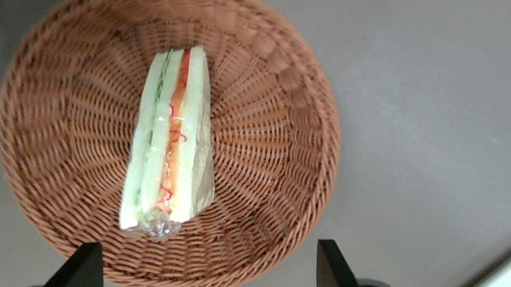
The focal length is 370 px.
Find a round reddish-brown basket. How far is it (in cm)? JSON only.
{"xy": [78, 71], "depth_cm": 34.3}
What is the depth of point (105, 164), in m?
0.36
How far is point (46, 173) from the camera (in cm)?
34.3
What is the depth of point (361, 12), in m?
0.35
